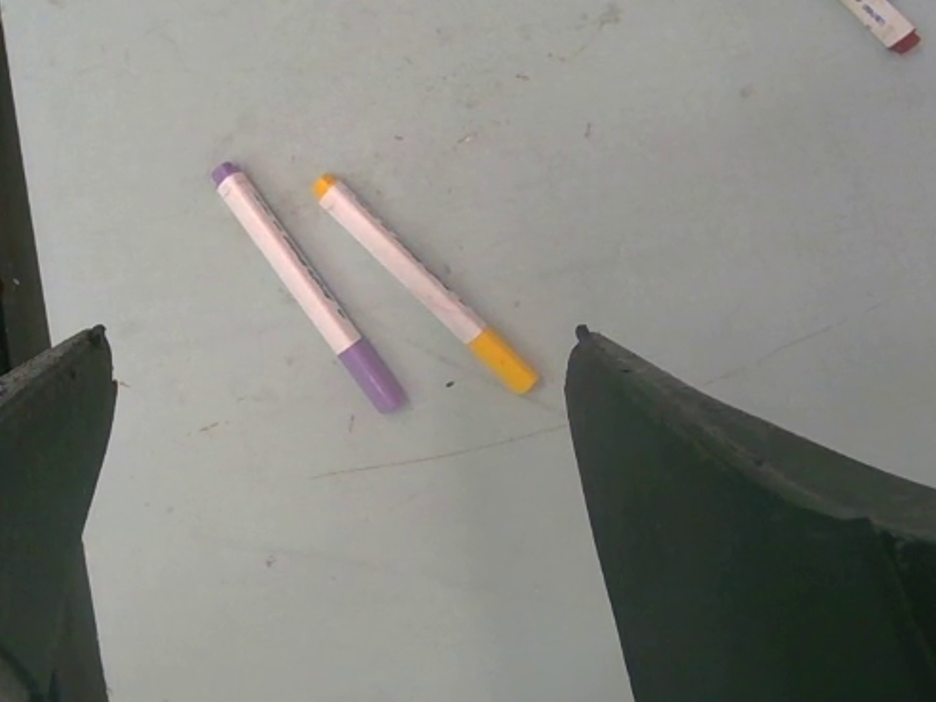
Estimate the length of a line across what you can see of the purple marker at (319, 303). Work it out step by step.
True size ≈ 12.4 cm
Edges: (218, 166), (397, 409)
Size in pixels = √((397 − 218)² + (409 − 166)²) = 302 px
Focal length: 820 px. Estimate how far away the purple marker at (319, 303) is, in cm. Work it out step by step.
Depth = focal length × true size / size in pixels = 820 × 12.4 / 302 = 33.7 cm
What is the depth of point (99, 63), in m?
0.353
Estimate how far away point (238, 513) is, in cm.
32.9
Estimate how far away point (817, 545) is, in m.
0.070
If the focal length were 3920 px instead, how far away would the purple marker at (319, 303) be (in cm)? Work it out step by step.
Depth = focal length × true size / size in pixels = 3920 × 12.4 / 302 = 161.0 cm
